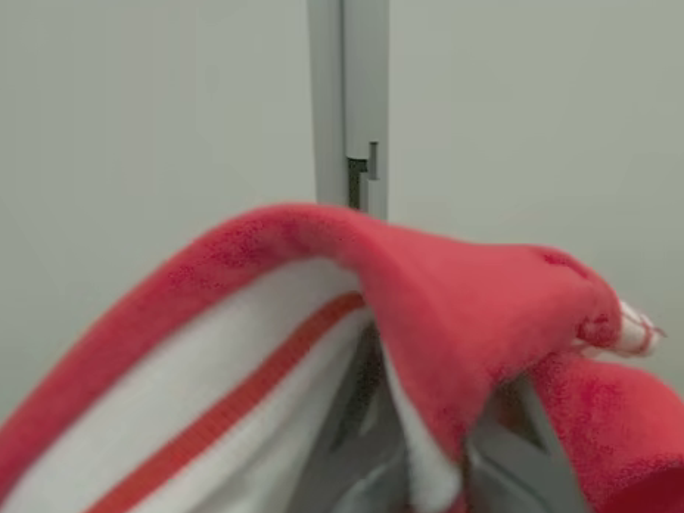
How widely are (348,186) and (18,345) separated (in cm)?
30.8

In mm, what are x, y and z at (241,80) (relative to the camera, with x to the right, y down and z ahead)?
(-80, -144, 618)

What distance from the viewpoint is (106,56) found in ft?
1.93

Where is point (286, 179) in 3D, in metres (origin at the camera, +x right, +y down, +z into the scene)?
(-0.046, -0.068, 0.654)

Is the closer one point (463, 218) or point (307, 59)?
point (307, 59)

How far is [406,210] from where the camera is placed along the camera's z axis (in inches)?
26.64

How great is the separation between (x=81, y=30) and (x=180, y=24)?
2.80 inches

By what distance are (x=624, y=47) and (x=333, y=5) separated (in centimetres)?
28.6

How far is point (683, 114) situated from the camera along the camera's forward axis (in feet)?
2.37

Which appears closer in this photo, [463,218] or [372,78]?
[372,78]

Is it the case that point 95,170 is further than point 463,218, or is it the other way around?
point 463,218

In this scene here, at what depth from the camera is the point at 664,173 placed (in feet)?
2.42

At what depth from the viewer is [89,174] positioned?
0.61 metres

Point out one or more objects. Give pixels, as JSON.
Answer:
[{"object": "garment", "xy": [465, 301]}]

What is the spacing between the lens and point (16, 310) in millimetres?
630

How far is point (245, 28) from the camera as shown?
0.61 m

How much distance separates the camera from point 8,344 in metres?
0.64

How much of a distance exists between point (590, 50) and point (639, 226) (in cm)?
20.1
